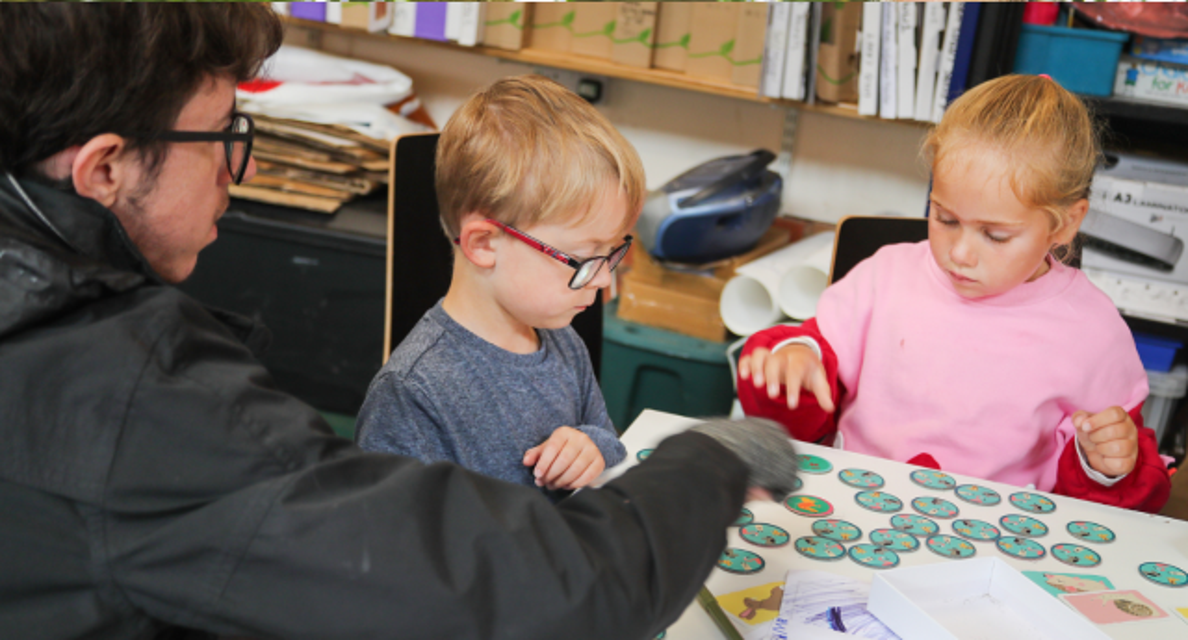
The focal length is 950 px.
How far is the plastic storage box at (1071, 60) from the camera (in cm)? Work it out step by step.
Opposite edges: (1015, 55), (1117, 65)
Real size ~ 22.5 cm
Size in the image = sqrt((1117 - 1015)**2 + (65 - 55)**2) = 102 px
Depth = focal length * real size / size in the image = 950 * 22.5 / 102 = 209.6 cm
